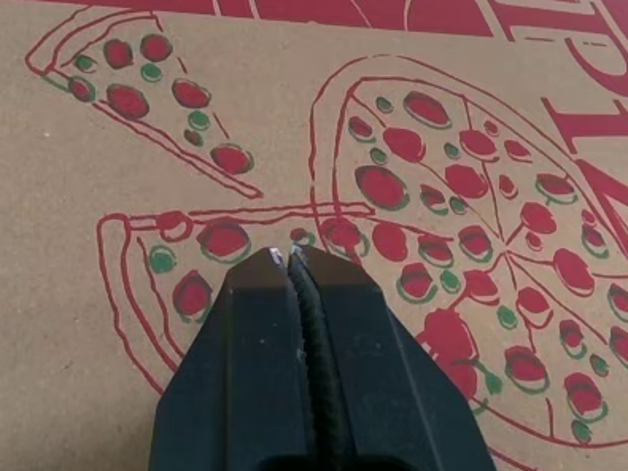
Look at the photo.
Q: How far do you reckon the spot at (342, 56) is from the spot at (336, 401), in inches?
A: 3.7 inches
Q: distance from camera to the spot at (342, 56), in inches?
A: 5.5 inches
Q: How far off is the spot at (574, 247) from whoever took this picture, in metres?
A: 0.141 metres
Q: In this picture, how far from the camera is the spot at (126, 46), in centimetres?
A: 11.5 centimetres
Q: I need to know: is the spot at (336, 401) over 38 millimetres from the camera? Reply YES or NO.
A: YES
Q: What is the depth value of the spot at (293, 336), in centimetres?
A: 7.3 centimetres
